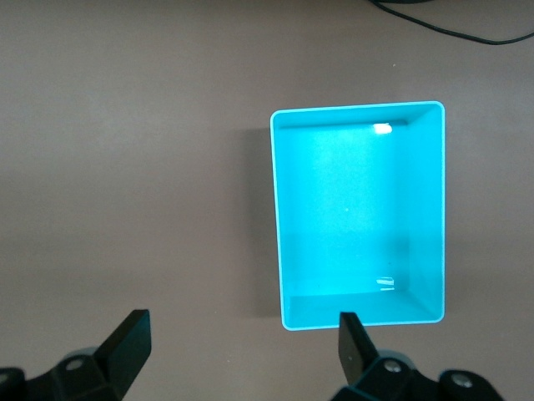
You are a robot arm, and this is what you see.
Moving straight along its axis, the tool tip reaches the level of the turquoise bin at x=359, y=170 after 38.7 cm.
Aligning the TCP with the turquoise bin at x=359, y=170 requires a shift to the right.
